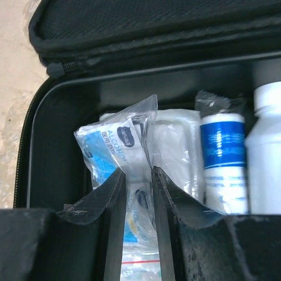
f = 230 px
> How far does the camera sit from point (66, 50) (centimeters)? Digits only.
14.5
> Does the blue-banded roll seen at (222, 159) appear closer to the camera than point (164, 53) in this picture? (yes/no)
No
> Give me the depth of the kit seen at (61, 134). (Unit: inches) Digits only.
7.6
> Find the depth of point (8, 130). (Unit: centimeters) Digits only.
27.8
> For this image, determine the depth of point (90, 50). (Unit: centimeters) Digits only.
14.2
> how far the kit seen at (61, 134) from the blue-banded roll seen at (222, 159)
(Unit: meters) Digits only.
0.129
